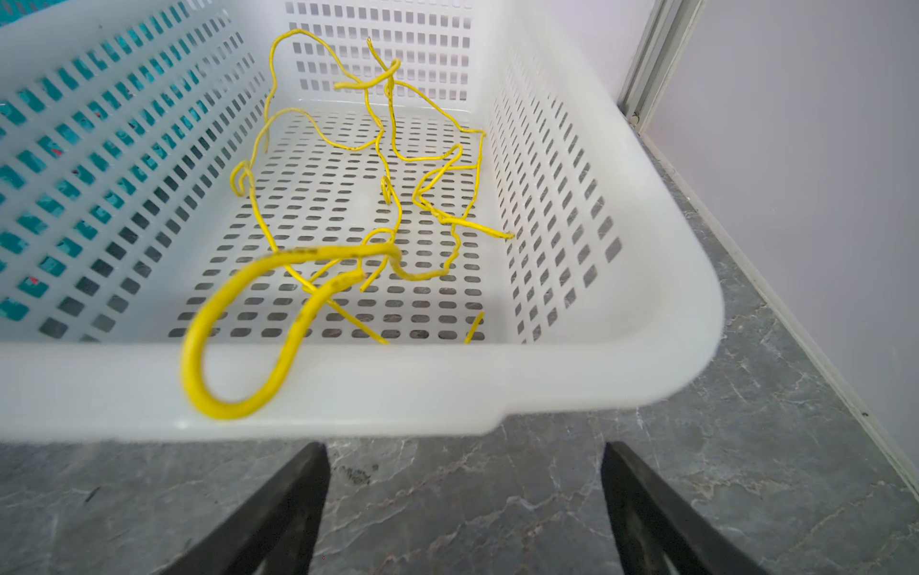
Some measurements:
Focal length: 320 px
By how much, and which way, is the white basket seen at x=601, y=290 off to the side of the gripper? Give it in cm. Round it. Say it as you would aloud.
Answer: Right: five centimetres.
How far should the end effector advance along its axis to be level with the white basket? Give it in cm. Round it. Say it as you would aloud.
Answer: Three centimetres.
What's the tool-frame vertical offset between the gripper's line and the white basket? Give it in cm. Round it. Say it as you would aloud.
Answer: Up: three centimetres.
